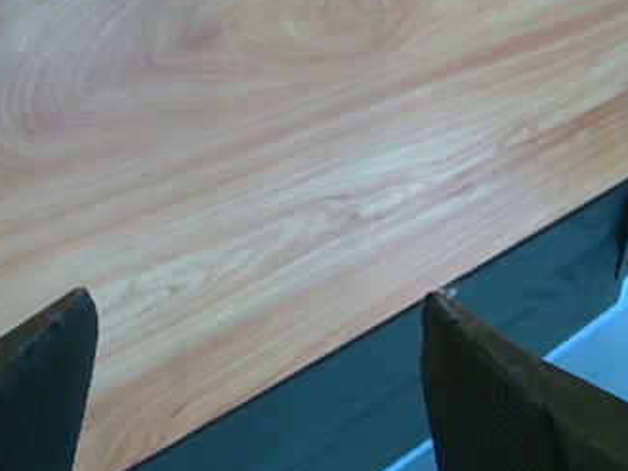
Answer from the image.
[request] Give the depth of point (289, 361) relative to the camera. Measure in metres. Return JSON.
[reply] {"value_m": 0.337}
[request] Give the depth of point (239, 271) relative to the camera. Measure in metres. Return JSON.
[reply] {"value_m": 0.286}
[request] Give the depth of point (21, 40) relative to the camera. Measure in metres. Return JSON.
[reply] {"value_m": 0.187}
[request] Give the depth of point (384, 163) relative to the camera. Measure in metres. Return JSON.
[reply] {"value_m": 0.311}
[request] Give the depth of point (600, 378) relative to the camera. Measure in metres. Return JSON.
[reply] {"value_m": 0.625}
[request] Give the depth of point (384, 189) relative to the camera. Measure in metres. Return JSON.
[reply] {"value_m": 0.320}
